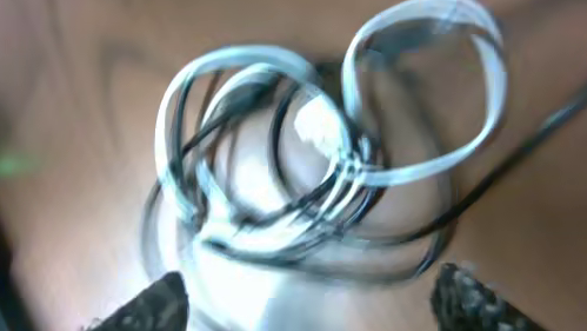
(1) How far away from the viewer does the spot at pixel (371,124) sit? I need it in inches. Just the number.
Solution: 8.0
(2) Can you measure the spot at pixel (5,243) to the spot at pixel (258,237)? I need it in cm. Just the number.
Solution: 20.7
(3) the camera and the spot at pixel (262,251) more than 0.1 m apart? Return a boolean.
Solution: true
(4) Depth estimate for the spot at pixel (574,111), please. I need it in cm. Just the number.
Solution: 17.4
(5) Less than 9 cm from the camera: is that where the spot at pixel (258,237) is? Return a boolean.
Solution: false
